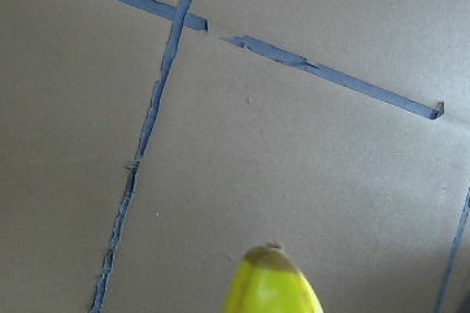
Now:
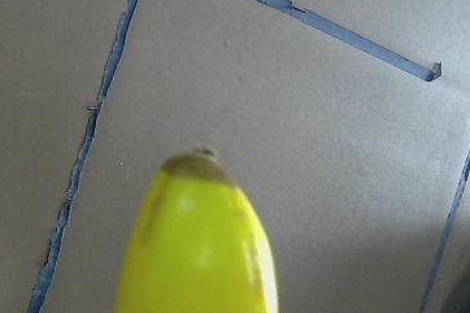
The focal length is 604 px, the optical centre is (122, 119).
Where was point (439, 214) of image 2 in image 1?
[445, 240]
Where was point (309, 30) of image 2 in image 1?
[322, 82]
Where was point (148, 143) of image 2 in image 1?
[180, 194]
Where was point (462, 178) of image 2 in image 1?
[466, 205]
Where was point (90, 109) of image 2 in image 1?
[129, 168]
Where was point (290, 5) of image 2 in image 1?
[304, 62]
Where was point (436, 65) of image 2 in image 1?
[439, 104]
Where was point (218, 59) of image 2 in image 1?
[241, 115]
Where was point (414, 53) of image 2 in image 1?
[419, 95]
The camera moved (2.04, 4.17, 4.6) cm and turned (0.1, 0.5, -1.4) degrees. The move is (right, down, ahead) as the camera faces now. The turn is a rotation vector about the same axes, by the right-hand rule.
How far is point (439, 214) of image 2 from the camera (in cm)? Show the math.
In image 1: (445, 240)
Lens distortion: small
Without the rotation = (445, 240) rotated by (-0.1, -0.5, 1.4) degrees = (435, 248)
Parallax in y = 248 - 214 = 34 px
Pixels from centre = 248 - 119 = 129 px
Depth = (focal length * move down - pixels from centre * move ahead) / parallax = (604 * 4.17 - 129 * 4.6) / 34 = (2518.68 - 593.4) / 34 = 1925.28 / 34 = 56.6 cm
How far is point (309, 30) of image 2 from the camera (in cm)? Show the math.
In image 1: (322, 82)
Lens distortion: small
Without the rotation = (322, 82) rotated by (-0.1, -0.5, 1.4) degrees = (317, 88)
Parallax in y = 88 - 30 = 58 px
Pixels from centre = 88 - 119 = -31 px
Depth = (focal length * move down - pixels from centre * move ahead) / parallax = (604 * 4.17 - (-31) * 4.6) / 58 = (2518.68 - (-142.6)) / 58 = 2661.28 / 58 = 45.9 cm
